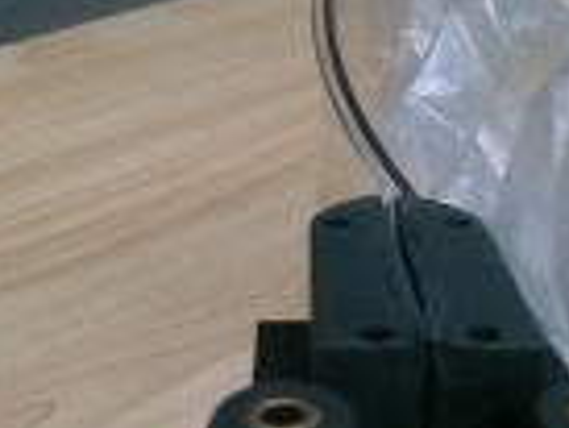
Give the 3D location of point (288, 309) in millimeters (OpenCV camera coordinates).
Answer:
(2, 31, 296)

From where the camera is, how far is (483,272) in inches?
3.68

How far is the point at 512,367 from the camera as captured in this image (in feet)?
0.260

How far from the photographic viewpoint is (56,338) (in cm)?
28.0

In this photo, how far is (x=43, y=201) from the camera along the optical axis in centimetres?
32.1

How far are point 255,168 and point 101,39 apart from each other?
0.335 feet

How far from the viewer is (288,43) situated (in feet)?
1.302

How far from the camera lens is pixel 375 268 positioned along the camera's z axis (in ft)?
0.314

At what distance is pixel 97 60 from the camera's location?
1.245ft

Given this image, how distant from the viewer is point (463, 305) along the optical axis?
8.7 centimetres

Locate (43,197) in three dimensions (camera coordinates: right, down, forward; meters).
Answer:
(-0.086, -0.006, 0.322)

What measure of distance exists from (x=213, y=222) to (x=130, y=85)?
0.273 ft

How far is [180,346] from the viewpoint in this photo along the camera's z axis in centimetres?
28.2

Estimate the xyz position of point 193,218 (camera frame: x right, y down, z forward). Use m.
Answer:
(-0.032, 0.002, 0.320)

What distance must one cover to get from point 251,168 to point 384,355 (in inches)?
10.33
